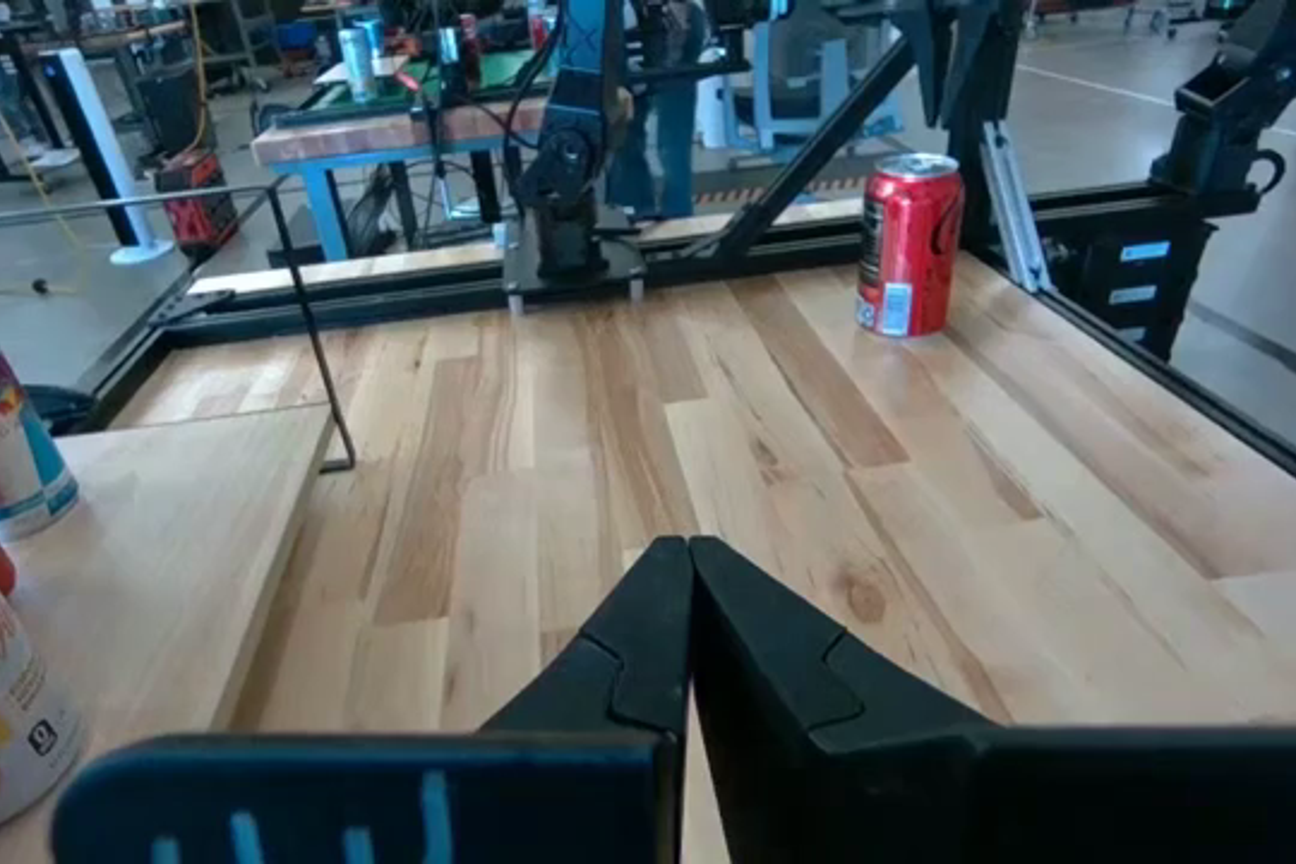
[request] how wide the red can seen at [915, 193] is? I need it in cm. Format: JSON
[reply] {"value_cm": 6.2}
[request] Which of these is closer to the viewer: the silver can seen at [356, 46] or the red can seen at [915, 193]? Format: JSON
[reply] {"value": "red can"}
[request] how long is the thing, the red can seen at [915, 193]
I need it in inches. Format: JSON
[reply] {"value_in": 4.9}
